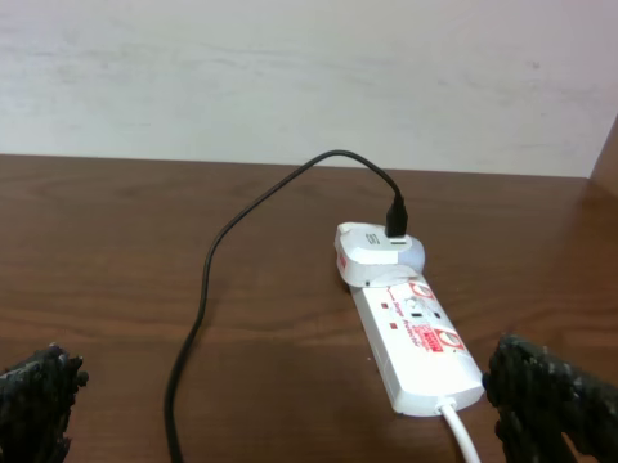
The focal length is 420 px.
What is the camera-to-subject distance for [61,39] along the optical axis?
490 mm

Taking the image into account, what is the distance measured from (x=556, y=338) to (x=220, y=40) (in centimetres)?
48.3

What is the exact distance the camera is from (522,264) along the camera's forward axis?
1.497 ft

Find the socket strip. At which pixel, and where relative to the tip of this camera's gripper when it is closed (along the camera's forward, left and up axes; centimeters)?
(417,346), offset (20.4, -8.4, -4.6)

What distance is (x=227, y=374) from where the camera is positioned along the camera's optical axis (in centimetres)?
28.9

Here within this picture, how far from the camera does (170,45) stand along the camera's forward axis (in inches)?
20.21

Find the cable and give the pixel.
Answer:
(198, 323)

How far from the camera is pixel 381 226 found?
0.367 metres

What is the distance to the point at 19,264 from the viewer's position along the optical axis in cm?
35.9

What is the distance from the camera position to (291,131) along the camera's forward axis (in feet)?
1.948

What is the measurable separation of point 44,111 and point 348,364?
0.514 m

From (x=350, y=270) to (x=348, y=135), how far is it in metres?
0.314

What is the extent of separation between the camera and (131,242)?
40.9 cm

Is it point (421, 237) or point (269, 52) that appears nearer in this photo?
point (421, 237)

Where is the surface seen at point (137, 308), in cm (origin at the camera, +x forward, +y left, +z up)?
(33.2, 14.2, -6.3)

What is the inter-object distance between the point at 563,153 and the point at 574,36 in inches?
6.67

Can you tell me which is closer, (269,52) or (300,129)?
(269,52)

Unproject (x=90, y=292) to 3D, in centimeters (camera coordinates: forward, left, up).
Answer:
(34.0, 18.6, -5.2)
